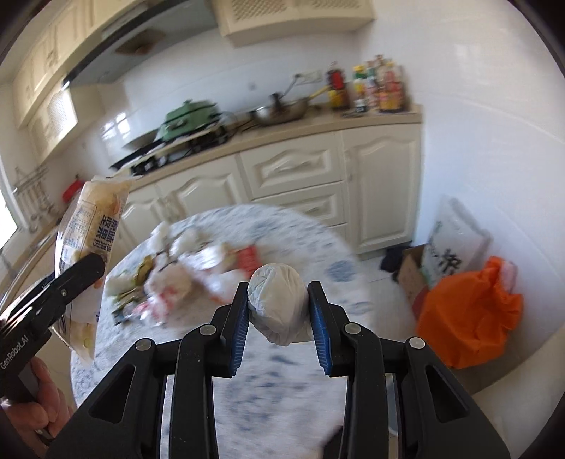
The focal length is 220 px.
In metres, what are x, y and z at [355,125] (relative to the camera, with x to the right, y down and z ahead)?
(0.304, -0.413, 0.735)

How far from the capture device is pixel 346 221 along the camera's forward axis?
100.2cm

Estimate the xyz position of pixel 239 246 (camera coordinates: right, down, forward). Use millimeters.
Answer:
(-67, 25, 382)

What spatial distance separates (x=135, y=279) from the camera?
348 millimetres

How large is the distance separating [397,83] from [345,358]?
1.045 m

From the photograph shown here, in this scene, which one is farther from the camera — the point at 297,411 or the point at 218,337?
the point at 297,411

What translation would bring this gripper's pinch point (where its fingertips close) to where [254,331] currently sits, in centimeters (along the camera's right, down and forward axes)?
(-2.8, 8.1, 11.0)

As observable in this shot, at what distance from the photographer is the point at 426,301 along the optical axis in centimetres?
53.2

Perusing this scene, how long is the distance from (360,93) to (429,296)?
2.917ft

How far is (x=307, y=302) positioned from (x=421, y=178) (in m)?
1.053

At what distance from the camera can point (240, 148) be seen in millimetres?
789

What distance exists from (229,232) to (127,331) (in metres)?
0.272

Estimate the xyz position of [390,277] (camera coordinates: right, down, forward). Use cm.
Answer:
(60.3, 24.0, 103.3)

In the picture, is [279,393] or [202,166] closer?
[279,393]

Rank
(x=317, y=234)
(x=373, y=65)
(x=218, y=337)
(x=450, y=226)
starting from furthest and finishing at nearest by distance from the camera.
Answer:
(x=373, y=65) > (x=450, y=226) > (x=317, y=234) > (x=218, y=337)

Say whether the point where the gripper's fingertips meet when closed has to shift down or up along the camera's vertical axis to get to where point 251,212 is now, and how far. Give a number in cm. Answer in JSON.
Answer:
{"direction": "up", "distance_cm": 7.8}

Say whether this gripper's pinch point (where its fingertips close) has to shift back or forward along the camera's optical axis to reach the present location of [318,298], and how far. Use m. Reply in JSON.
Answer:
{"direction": "back", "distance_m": 0.030}

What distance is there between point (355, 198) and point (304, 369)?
0.856 metres

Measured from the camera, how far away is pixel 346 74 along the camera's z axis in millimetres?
1039

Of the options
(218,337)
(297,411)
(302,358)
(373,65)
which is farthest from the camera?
(373,65)

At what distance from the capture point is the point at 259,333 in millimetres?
237

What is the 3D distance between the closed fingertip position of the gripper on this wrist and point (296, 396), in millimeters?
128

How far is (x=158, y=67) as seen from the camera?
960 millimetres

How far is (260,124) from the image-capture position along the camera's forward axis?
3.166 feet

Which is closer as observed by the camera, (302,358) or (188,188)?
(302,358)

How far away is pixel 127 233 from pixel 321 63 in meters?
1.502

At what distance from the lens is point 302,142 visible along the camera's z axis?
78.0cm
